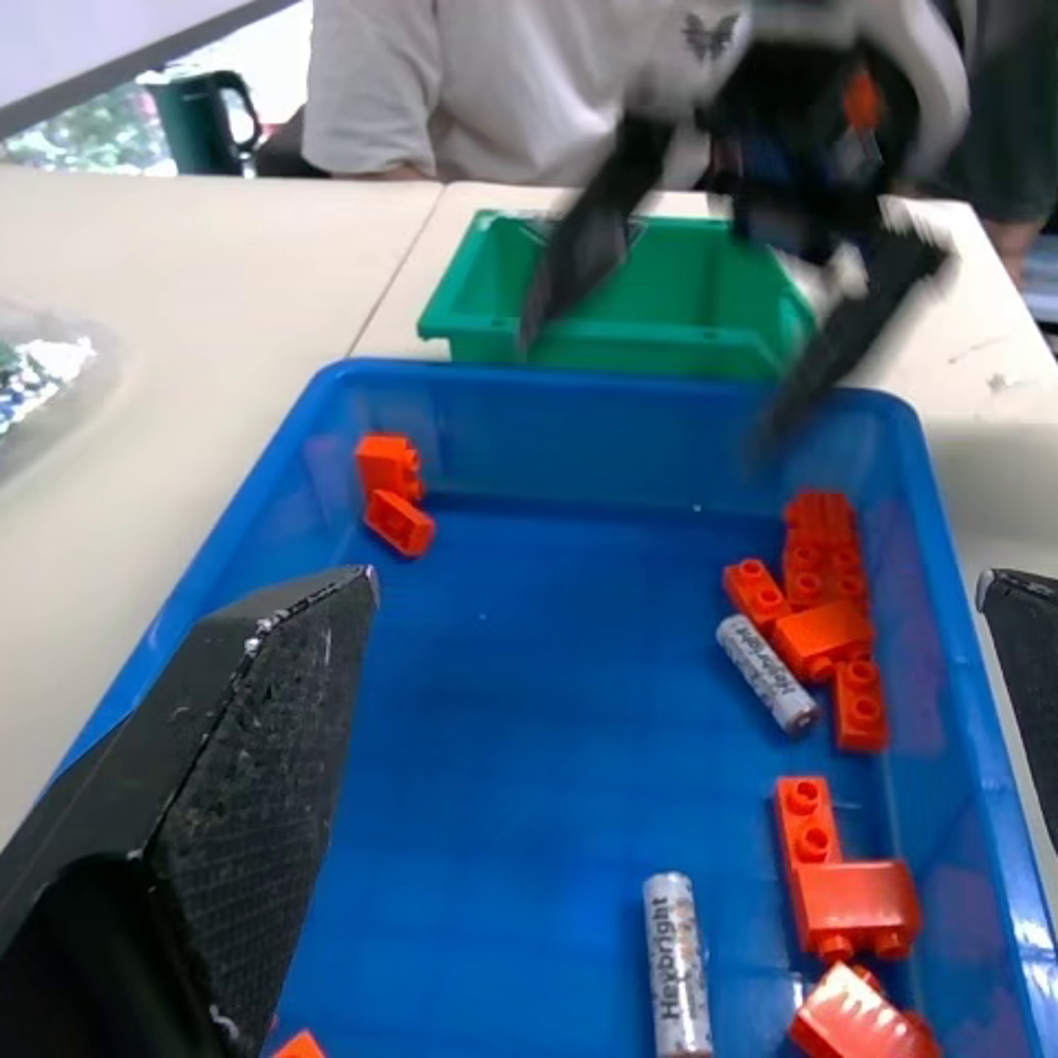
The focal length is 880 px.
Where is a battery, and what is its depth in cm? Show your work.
Location: (765, 673)
Endpoints: (723, 620), (808, 727)
Size in the image = √((808 − 723)² + (727 − 620)²) = 137 px
Actual size ≈ 4.7 cm
Distance from the camera = focal length × actual size ÷ size in the image = 880 × 4.7 ÷ 137 = 30.2 cm
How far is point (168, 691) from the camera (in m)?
0.07
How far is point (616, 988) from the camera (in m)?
0.23
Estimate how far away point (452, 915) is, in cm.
24.2
